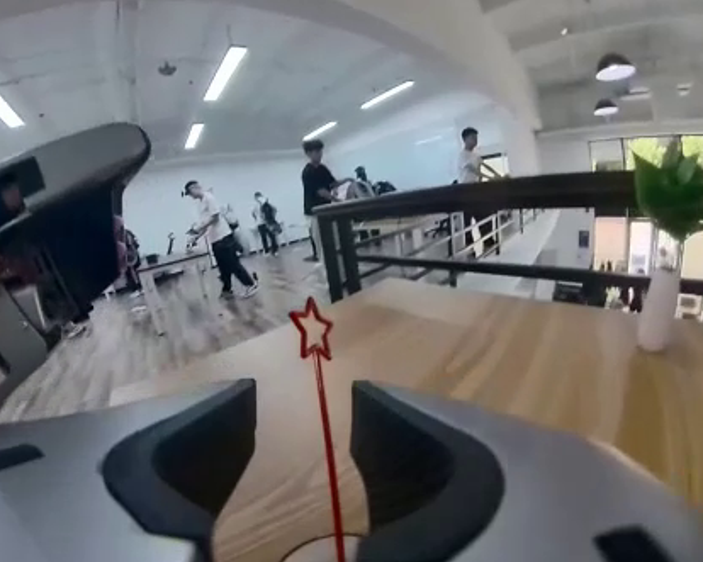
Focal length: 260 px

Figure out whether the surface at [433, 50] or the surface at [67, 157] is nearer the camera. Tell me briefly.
The surface at [67, 157], I think.
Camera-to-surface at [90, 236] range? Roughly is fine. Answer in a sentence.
That's 10 centimeters.
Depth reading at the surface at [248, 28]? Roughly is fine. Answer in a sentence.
It's about 231 centimeters away.
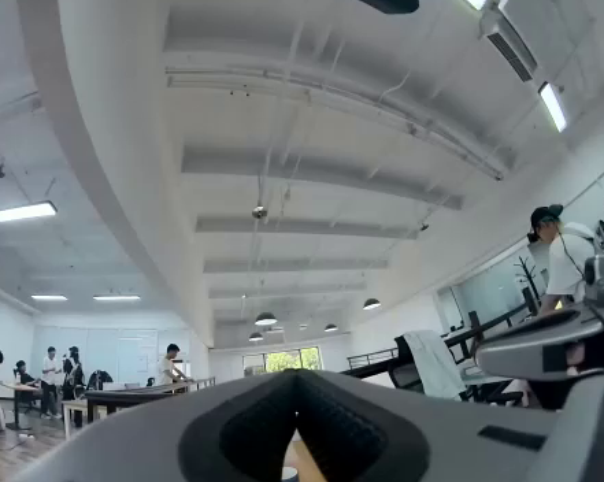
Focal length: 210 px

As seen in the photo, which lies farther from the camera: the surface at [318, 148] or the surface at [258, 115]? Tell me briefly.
the surface at [318, 148]
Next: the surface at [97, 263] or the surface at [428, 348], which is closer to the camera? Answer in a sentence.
The surface at [428, 348] is in front.
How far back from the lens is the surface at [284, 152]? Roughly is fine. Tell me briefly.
Close to 275 centimeters.
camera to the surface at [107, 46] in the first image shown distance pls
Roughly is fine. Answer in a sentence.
Its depth is about 144 centimeters.
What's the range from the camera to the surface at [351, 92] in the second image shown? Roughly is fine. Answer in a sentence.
I'd say 200 centimeters.
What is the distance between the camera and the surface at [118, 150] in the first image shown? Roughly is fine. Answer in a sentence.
Its depth is about 9 centimeters.
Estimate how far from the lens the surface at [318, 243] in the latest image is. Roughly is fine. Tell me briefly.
Approximately 484 centimeters.
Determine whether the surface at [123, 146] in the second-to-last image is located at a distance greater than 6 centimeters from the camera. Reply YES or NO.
YES
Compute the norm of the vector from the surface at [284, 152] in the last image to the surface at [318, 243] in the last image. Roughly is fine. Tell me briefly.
About 252 centimeters, straight-line.
